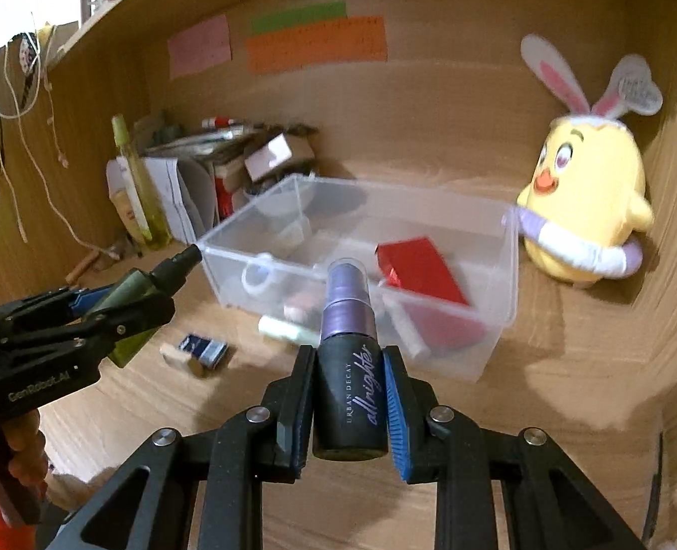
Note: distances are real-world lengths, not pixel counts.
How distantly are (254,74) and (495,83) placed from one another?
0.339 meters

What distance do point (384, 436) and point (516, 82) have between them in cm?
39.3

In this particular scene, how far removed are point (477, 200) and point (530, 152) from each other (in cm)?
14.5

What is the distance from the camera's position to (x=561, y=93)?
0.758ft

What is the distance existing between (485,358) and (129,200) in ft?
1.614

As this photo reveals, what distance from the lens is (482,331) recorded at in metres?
0.171

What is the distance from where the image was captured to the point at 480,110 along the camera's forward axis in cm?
31.6

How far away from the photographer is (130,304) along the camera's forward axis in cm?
13.9

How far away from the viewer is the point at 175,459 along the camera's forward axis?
59mm

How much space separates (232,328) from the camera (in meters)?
0.280

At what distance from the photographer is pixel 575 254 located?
20.0 cm

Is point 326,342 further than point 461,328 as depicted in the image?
No

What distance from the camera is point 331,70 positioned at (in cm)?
35.1

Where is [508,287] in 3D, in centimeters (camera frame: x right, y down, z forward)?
(11.4, 0.8, 18.6)

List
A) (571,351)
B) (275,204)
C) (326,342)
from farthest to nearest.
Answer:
(275,204) → (571,351) → (326,342)

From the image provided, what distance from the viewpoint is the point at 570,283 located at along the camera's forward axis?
270 mm

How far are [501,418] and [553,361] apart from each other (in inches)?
2.94

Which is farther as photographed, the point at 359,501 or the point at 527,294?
the point at 527,294

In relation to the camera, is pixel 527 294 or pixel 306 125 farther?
pixel 306 125

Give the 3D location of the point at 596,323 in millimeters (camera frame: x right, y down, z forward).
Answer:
(252, 47, 222)

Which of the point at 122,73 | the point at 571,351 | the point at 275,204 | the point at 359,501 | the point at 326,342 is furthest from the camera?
the point at 122,73

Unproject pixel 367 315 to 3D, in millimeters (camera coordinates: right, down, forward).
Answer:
(12, 17, 125)

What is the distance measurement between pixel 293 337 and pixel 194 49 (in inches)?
19.39
